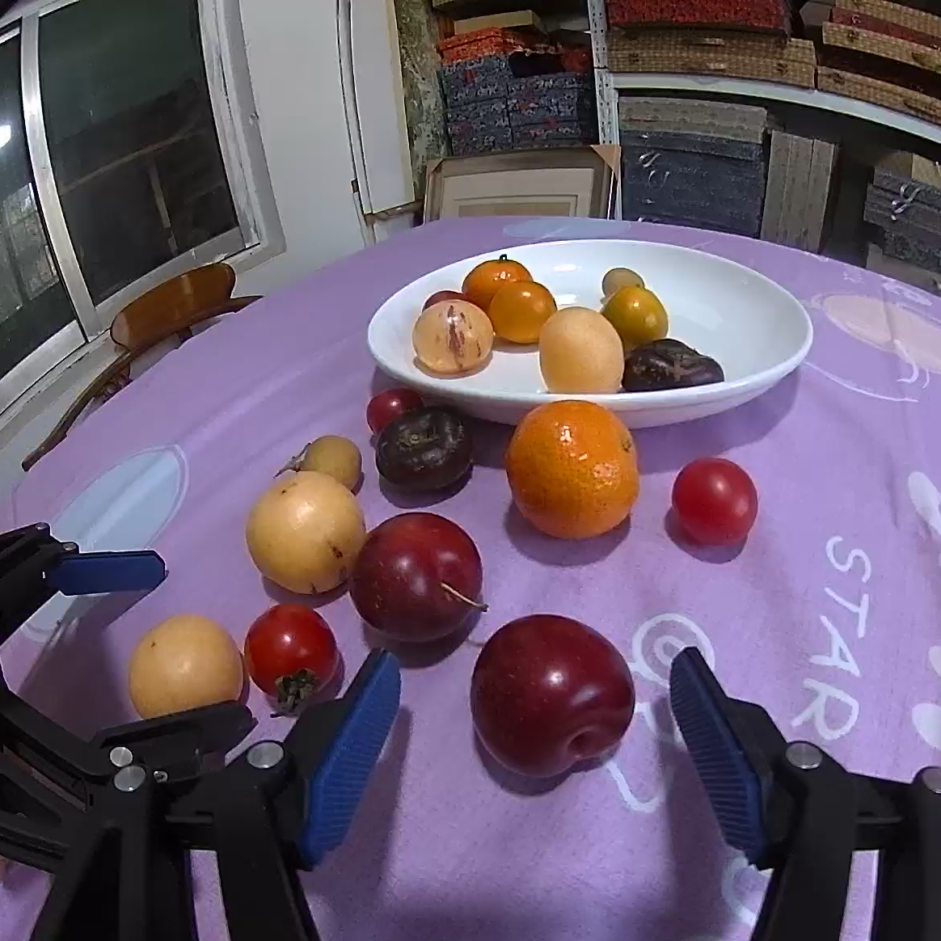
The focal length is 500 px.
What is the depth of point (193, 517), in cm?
21.5
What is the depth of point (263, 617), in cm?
13.7
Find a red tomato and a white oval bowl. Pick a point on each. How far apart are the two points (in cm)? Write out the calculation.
Red tomato: at (714, 494), depth ≈ 16.0 cm
White oval bowl: at (723, 308), depth ≈ 29.4 cm
Gap in the image plane ≈ 15.4 cm
Depth gap = 29.4 − 16.0 = 13.4 cm
Straight-line distance = √(gap in the image plane² + depth gap²) = √(15.4² + 13.4²) = 20.4 cm
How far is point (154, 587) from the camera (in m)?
0.183
